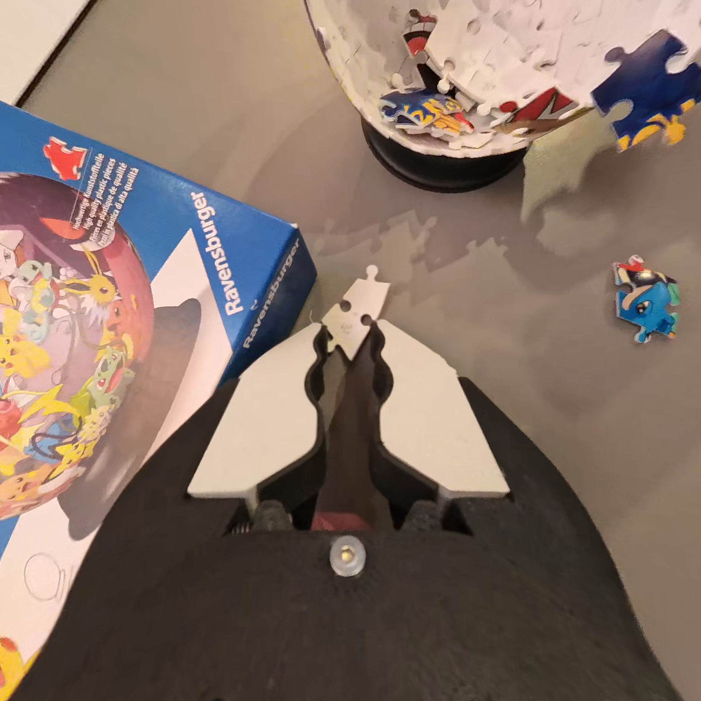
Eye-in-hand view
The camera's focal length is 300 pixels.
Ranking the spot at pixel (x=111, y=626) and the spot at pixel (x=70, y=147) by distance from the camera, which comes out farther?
The spot at pixel (x=70, y=147).
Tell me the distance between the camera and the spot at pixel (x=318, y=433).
0.075 meters.
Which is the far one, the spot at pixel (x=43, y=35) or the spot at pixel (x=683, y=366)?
The spot at pixel (x=43, y=35).
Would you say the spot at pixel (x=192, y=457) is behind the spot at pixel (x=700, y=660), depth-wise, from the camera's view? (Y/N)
N.
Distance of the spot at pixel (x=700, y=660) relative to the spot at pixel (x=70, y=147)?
0.321 meters.
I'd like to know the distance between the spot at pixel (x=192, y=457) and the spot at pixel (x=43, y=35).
0.259 meters.
